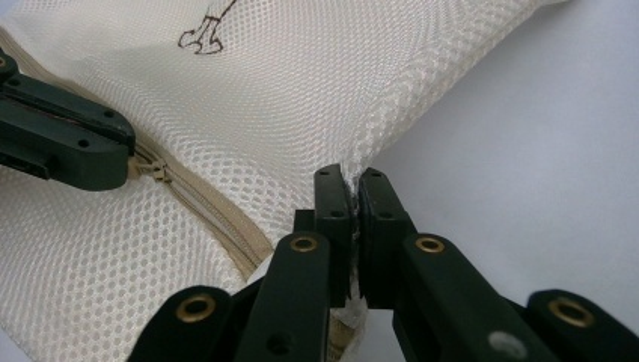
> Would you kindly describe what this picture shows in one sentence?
Dark robotic gripper jaws are pinching the edge of a white mesh fabric item with a zipper, while another dark gripper is at the zipper's pull on the left, all on a plain pale surface.
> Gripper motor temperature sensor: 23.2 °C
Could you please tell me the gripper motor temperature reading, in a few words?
It is 23.2 °C.
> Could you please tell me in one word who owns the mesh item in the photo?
Unknown.
> What depth does the camera see the beige zipper at (214, 219) at? [m]
0.10 m
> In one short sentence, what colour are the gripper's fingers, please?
They are a very dark green, almost black.
> how far apart the beige zipper at (214, 219) and point (403, 29)
[m]
0.13 m
